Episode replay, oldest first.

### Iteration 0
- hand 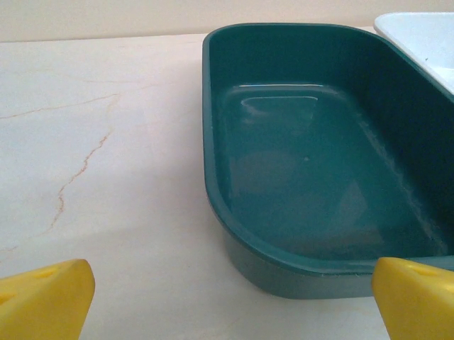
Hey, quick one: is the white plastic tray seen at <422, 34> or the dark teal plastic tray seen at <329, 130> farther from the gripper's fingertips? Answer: white plastic tray

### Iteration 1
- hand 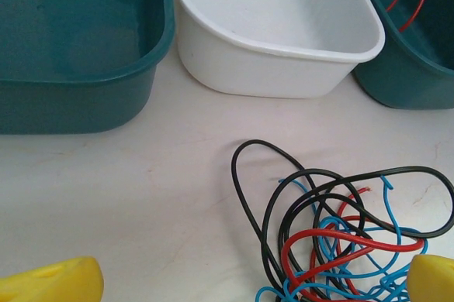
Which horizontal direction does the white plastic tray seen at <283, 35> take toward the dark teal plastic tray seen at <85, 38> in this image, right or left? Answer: left
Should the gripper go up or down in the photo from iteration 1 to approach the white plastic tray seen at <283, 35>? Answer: up
